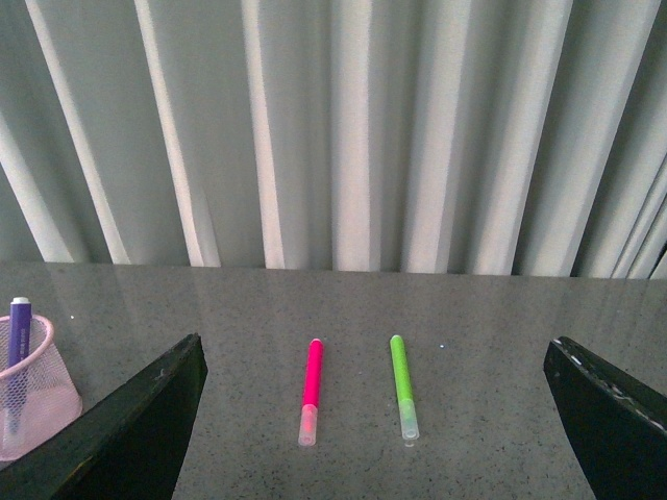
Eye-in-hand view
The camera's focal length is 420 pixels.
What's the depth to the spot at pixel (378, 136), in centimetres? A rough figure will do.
The spot at pixel (378, 136) has a depth from the camera of 56 centimetres.
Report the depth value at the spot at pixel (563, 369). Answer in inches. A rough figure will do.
The depth of the spot at pixel (563, 369) is 4 inches.
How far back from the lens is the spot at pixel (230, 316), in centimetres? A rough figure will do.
The distance between the lens and the spot at pixel (230, 316) is 56 centimetres.
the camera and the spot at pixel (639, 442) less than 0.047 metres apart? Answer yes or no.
No
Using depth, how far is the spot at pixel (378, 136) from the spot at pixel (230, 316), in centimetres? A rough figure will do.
The direct distance between the spot at pixel (378, 136) and the spot at pixel (230, 316) works out to 31 centimetres.
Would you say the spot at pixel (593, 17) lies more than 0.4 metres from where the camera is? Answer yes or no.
Yes
